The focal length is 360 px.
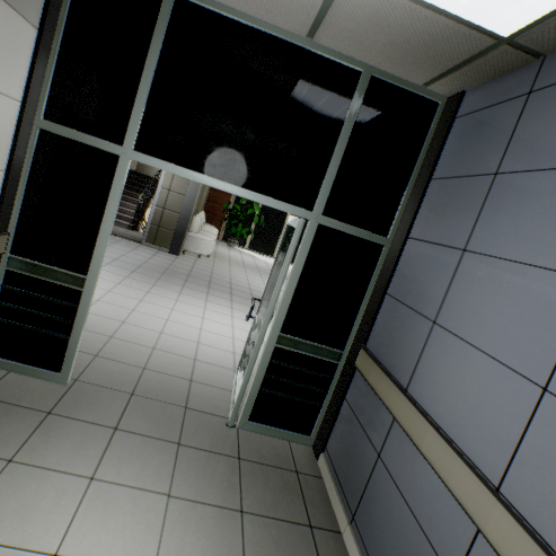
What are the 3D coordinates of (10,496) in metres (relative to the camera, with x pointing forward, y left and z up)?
(2.00, 1.49, -1.21)

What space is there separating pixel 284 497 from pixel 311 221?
83.6 inches

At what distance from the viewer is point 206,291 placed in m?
7.34

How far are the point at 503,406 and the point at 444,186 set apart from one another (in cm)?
158

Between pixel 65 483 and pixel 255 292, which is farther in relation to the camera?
pixel 255 292

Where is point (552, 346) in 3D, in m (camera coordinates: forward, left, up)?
(1.61, -1.15, -0.28)

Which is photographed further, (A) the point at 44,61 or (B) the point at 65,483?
(A) the point at 44,61

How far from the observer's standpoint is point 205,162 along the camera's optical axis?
2828 mm

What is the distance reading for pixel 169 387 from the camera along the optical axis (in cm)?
358

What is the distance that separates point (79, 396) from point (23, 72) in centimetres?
248

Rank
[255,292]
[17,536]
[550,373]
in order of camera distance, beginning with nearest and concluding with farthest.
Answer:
1. [550,373]
2. [17,536]
3. [255,292]

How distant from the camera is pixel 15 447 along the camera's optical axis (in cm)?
230

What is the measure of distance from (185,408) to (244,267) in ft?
27.0

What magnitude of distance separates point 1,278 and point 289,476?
280 cm

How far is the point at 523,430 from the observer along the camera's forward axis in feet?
5.34

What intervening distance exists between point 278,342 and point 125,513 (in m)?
1.63

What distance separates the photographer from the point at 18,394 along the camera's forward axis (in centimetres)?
275

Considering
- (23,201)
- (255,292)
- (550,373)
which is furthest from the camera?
(255,292)

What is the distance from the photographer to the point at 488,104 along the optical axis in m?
2.46

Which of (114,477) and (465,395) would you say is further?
(114,477)

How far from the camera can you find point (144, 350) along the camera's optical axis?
4.11m

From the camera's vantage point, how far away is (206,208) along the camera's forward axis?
15520mm

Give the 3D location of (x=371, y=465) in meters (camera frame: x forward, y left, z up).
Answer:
(2.58, -0.63, -1.27)
